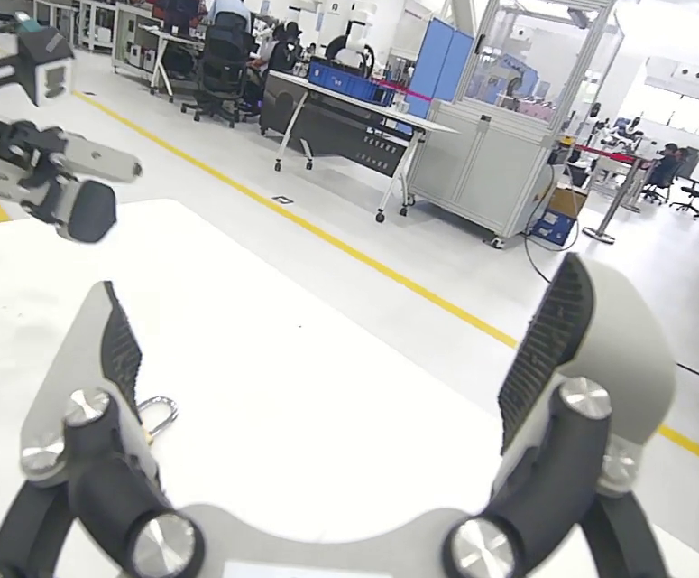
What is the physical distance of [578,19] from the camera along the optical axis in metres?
2.742

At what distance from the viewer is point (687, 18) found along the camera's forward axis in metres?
5.250

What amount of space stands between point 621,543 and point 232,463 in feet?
1.206

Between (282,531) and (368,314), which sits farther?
(368,314)

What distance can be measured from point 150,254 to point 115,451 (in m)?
0.610

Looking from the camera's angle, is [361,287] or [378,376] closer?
[378,376]

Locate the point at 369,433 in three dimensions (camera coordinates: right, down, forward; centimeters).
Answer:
(2.3, 15.0, 46.6)

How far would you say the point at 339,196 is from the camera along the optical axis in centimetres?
325.6

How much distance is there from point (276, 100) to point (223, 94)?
0.624 meters

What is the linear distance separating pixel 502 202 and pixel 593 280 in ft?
10.613

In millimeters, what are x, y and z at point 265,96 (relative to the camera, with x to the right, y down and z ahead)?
(-801, -1917, 4055)

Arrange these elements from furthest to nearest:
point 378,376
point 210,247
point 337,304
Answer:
point 337,304, point 210,247, point 378,376

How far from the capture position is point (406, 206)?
332.9cm

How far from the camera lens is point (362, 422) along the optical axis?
0.475 metres

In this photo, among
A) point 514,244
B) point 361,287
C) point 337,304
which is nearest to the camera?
point 337,304

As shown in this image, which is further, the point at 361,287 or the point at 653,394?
the point at 361,287

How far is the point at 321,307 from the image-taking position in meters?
0.633

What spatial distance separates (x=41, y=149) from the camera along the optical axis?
0.274 metres

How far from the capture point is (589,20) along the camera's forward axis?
2688 millimetres

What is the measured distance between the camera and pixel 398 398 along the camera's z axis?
520 mm

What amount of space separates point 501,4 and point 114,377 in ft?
11.960

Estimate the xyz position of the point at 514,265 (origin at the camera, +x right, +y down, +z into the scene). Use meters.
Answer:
(1.114, -0.172, 2.977)

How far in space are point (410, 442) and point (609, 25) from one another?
3336 mm
